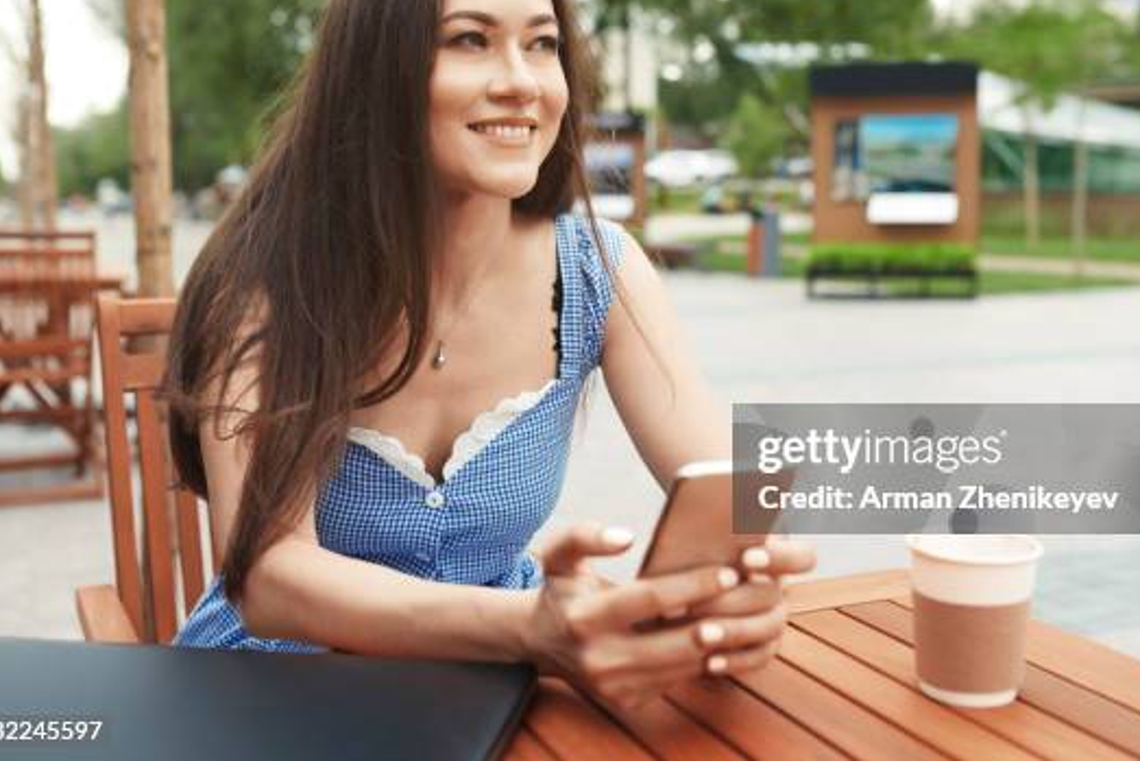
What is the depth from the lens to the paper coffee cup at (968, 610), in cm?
118.1
